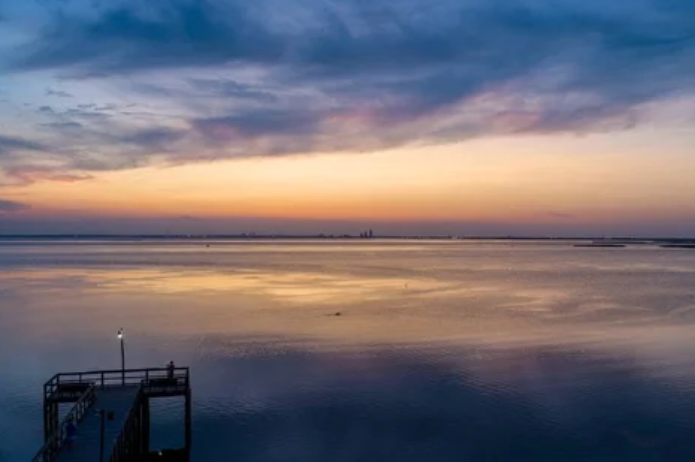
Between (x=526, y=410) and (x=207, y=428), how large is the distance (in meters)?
15.7

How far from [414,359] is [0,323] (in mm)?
40002

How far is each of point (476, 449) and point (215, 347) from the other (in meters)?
27.7

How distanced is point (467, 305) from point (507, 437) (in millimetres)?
46133

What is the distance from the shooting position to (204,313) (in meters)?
70.2

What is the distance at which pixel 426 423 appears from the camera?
104ft

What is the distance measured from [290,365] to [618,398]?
20.6 metres

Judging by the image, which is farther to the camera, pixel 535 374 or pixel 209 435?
pixel 535 374

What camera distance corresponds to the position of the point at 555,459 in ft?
87.4

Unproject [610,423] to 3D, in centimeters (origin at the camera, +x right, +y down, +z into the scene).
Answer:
(1235, 906, 3085)

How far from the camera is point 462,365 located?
4378cm

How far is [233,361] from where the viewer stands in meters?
46.1

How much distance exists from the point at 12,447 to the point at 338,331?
32669mm

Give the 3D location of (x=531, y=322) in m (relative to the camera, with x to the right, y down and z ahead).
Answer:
(17.29, 8.59, 62.25)

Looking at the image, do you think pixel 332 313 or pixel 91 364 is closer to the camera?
pixel 91 364

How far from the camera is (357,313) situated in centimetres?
7039

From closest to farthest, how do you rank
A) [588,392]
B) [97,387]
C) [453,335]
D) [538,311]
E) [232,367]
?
1. [97,387]
2. [588,392]
3. [232,367]
4. [453,335]
5. [538,311]

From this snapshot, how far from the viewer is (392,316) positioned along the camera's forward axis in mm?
67573

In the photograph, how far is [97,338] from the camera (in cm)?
5510

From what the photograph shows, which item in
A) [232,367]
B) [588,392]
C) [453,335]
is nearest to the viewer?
[588,392]

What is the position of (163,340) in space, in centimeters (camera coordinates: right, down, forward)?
(-1479, 883, 5446)

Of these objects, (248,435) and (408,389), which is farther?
(408,389)

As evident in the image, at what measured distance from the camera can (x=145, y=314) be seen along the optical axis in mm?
69196
